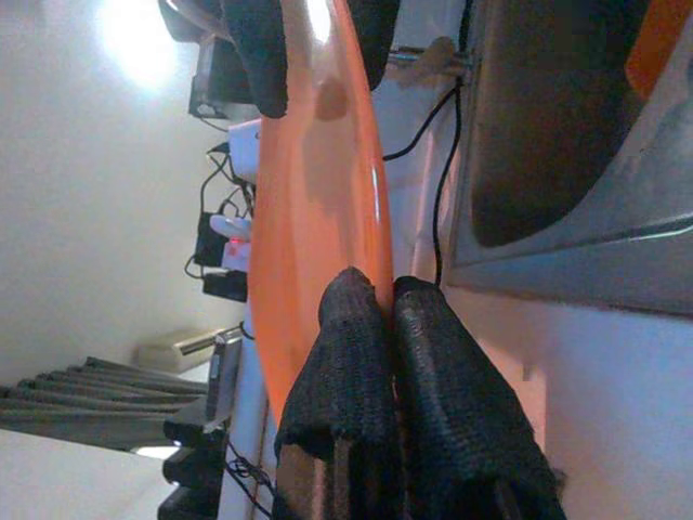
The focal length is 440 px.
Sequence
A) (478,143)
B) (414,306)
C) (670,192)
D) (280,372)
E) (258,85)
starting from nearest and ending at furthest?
(414,306)
(670,192)
(258,85)
(280,372)
(478,143)

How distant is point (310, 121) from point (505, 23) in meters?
0.395

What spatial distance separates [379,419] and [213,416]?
1.795ft

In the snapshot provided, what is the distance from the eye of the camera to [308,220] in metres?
0.195

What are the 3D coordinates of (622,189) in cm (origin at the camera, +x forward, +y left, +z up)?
(14.5, -9.1, 2.6)

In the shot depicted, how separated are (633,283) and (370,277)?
94mm

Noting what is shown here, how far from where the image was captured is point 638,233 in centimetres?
13.6

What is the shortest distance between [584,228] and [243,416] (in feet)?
1.689

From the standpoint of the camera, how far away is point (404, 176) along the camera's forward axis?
0.564 m

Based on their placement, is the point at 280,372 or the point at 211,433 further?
the point at 211,433

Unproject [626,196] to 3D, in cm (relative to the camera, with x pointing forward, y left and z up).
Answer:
(14.1, -9.0, 2.3)

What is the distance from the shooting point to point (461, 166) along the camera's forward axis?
0.490 metres

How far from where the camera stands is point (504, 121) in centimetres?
46.5

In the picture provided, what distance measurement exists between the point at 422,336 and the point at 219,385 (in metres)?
0.521

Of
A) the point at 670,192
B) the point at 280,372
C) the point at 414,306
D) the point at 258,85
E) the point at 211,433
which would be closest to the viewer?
the point at 414,306

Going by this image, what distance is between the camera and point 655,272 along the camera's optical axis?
125mm

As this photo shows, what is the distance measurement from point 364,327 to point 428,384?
15mm

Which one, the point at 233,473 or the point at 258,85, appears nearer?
the point at 258,85

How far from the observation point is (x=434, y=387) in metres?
0.063

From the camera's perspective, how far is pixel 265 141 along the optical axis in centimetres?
25.7

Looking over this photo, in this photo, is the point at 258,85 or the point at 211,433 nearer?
the point at 258,85

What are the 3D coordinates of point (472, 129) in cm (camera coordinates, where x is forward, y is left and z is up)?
(48.1, -13.6, 15.2)

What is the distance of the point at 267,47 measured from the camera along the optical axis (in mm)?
157
